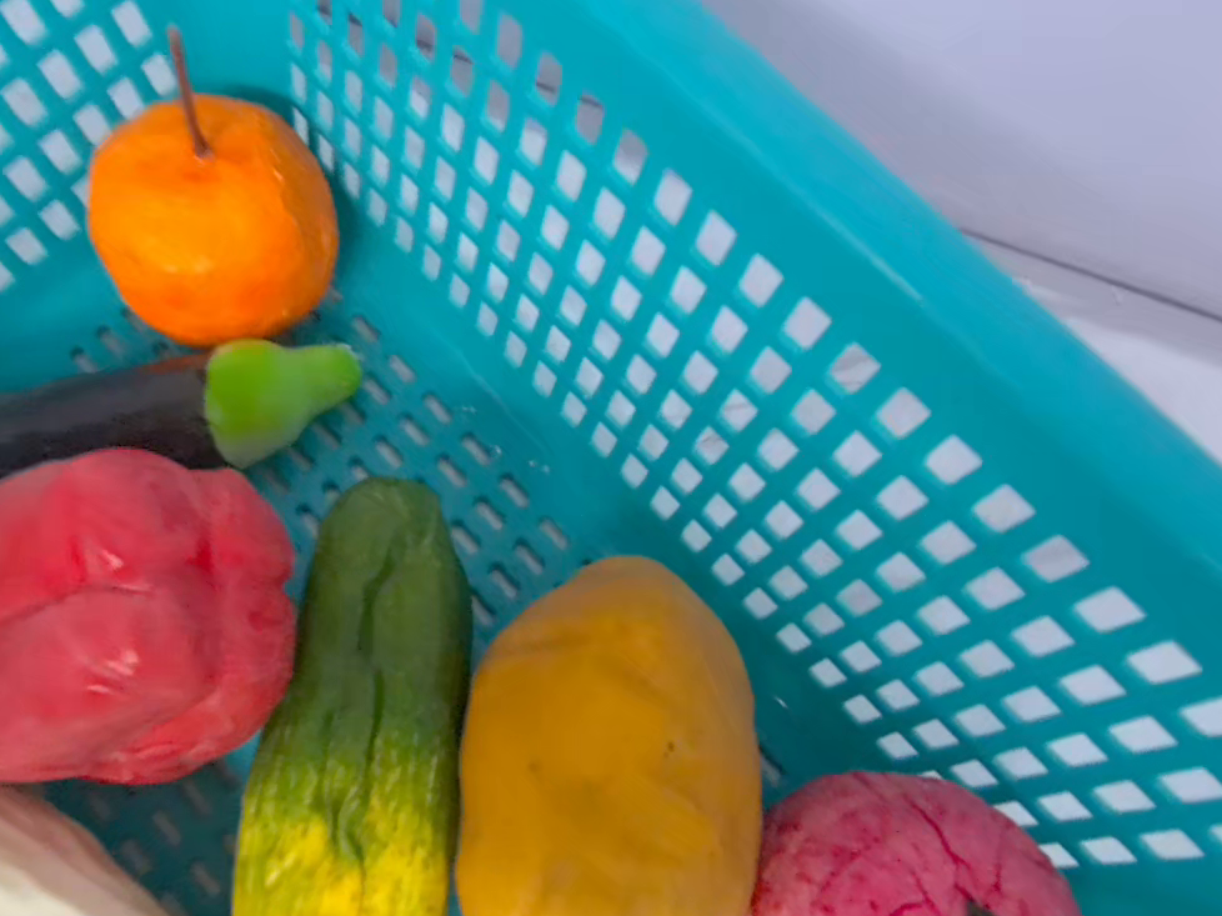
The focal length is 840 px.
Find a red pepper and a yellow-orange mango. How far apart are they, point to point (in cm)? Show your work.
Red pepper: at (106, 619), depth ~ 14.9 cm
Yellow-orange mango: at (606, 787), depth ~ 14.0 cm
Gap in the image plane ~ 9.1 cm
Depth gap = 14.9 - 14.0 = 0.9 cm
Distance = sqrt(gap in the image plane**2 + depth gap**2) = sqrt(9.1**2 + 0.9**2) = 9.1 cm
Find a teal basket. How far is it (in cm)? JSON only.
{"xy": [600, 204], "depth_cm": 17.0}
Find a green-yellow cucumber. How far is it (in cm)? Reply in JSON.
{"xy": [360, 787], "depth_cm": 15.1}
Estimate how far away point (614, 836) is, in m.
0.137
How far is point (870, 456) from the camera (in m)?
0.162
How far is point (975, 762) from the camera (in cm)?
17.6
